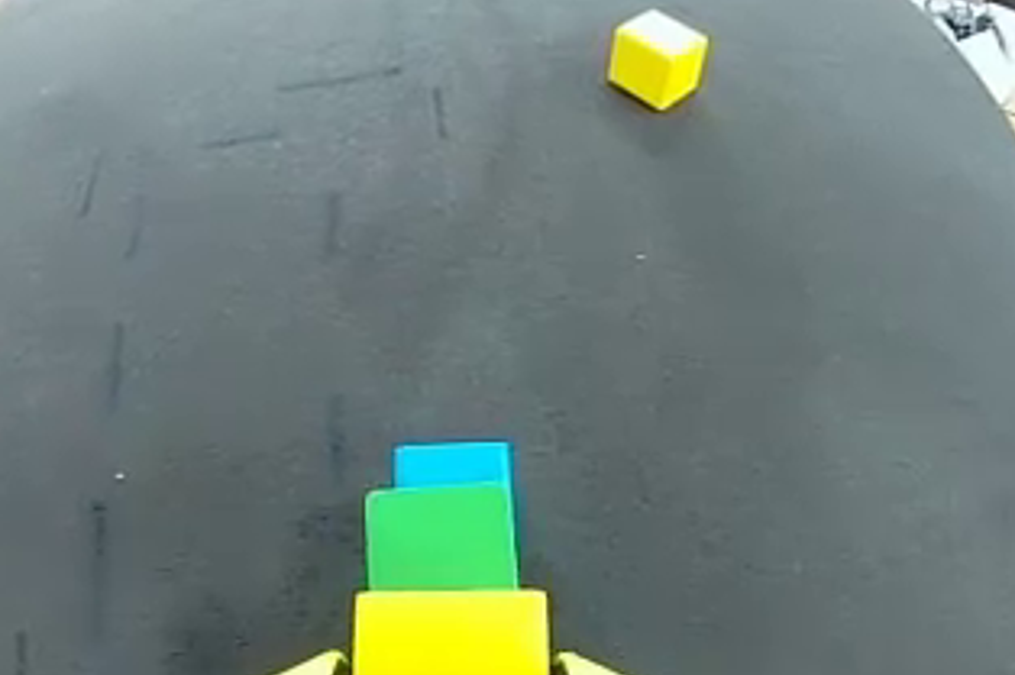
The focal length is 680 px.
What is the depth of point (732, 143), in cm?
26.4
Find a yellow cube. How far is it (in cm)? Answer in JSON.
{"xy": [450, 663], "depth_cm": 10.8}
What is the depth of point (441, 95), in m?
0.283
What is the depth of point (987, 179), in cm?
25.5
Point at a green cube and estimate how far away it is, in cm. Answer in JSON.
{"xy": [434, 537], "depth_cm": 13.8}
